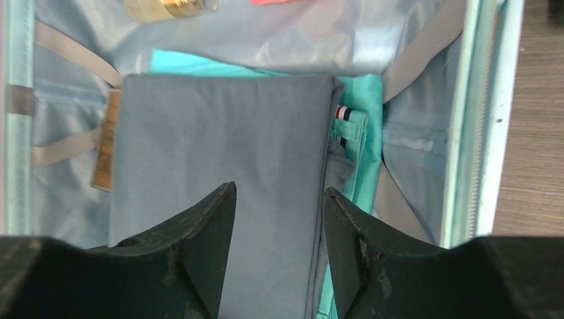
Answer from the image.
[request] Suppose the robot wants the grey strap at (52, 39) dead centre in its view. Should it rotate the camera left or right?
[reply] Left.
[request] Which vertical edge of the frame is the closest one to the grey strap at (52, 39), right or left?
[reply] Left.
